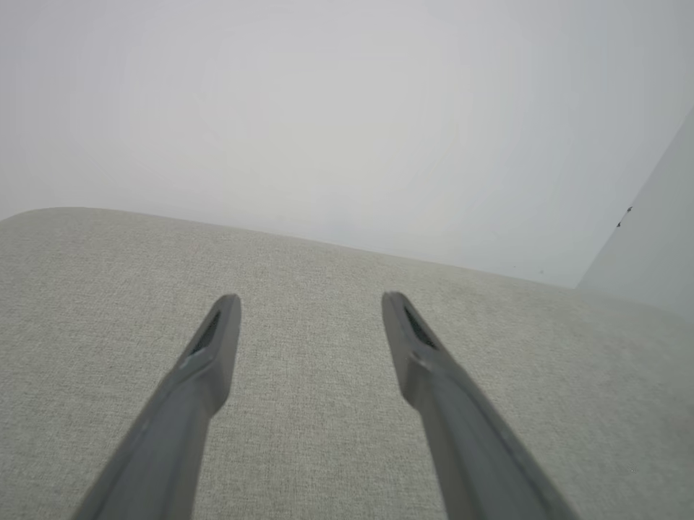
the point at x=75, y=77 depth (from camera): 0.48 m
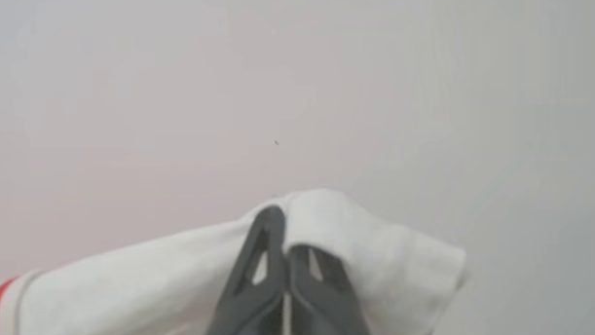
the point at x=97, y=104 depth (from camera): 0.30 m
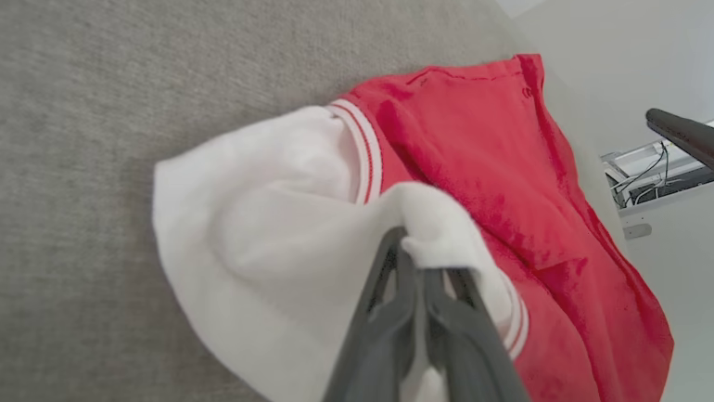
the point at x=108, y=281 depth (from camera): 0.12 m
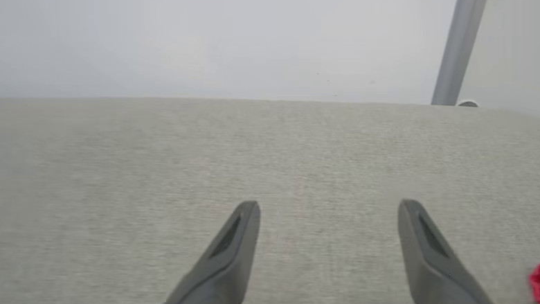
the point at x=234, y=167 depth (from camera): 0.26 m
